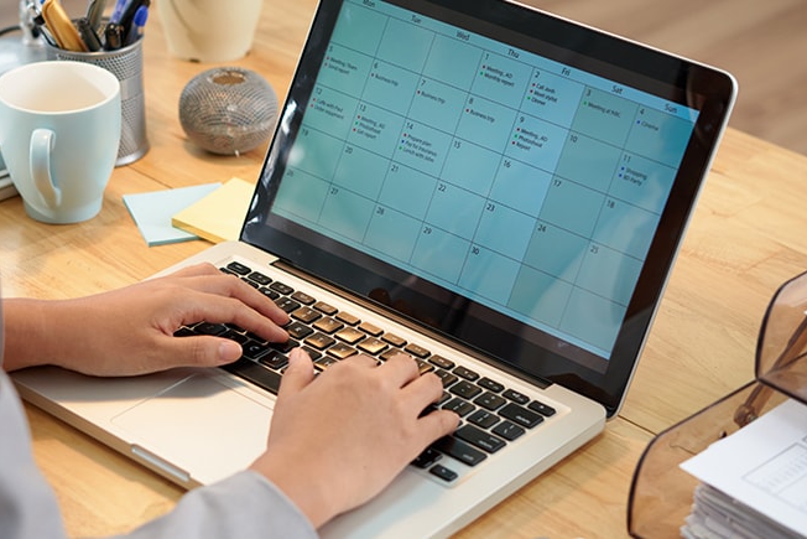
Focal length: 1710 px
I'm checking: the metal pen holder near (129, 92) further than 60 cm from the camera? Return a boolean. True
does the camera sit more than 200 cm from the laptop keyboard near (362, 337)
Return a boolean. False
In the actual world, the white ceramic mug near (58, 136) is how far from the metal pen holder near (129, 92) (cm)? Just the number. 10.7
From where this photo was taken, how far away is the yellow sticky note near (218, 212) (cm)? Just the number. 114.3
